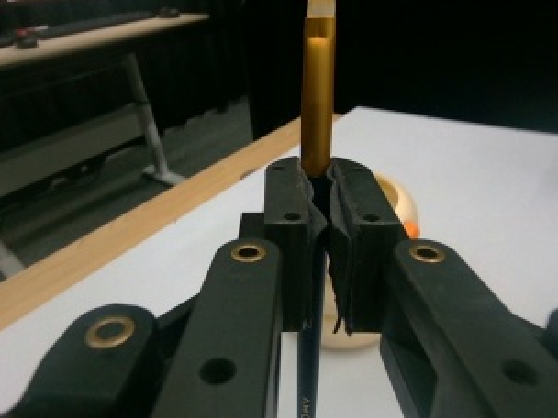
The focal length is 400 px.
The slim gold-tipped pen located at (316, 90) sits 9.2cm from the camera.
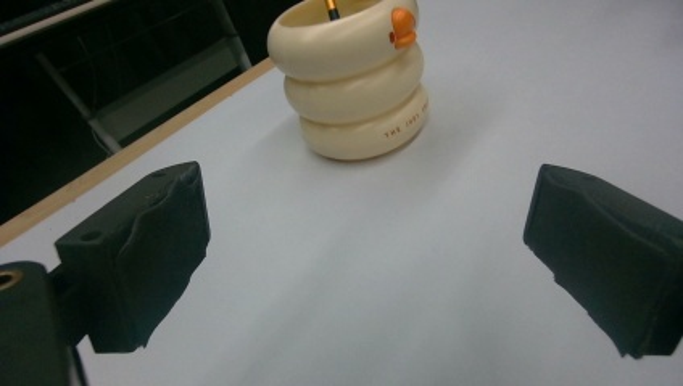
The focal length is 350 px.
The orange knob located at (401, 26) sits 20.2cm from the camera.
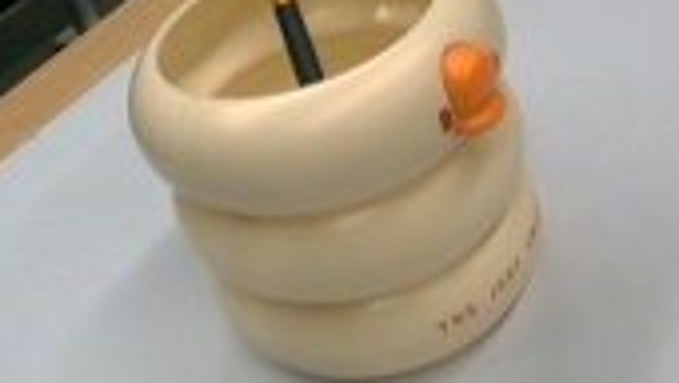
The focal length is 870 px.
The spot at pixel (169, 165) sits 21.5cm from the camera.
